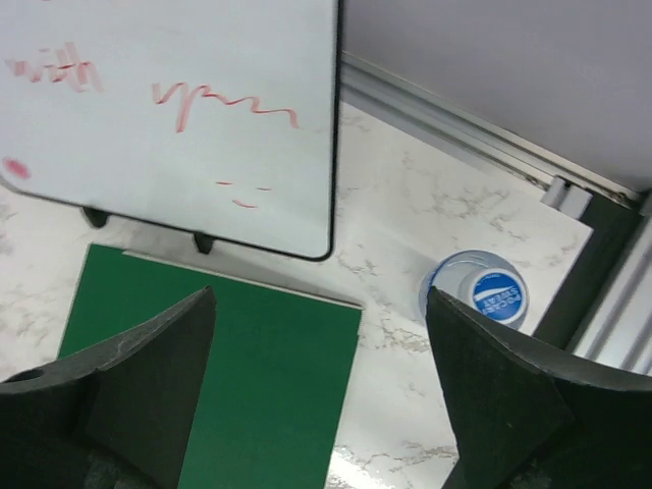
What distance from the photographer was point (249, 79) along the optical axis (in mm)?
287

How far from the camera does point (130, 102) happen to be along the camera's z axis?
0.334m

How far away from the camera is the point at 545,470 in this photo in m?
0.071

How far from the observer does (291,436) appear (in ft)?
1.289

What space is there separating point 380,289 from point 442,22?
10.19 inches

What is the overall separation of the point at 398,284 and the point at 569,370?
34.3cm

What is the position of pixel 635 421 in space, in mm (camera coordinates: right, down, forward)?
(39, 22, 50)

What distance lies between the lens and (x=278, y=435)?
39.2 cm

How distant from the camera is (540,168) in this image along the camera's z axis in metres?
0.427

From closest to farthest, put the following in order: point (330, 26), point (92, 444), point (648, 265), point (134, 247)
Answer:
point (92, 444), point (330, 26), point (648, 265), point (134, 247)

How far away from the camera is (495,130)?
17.08 inches

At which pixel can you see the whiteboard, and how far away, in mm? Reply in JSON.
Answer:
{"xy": [174, 111], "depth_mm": 328}

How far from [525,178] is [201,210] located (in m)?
0.344

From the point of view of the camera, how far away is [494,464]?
0.091 metres

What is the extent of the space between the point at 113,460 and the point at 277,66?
256mm

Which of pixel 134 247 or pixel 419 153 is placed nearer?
pixel 419 153

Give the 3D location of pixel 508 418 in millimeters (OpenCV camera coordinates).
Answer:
(39, 37, 84)

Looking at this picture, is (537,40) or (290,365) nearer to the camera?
(537,40)
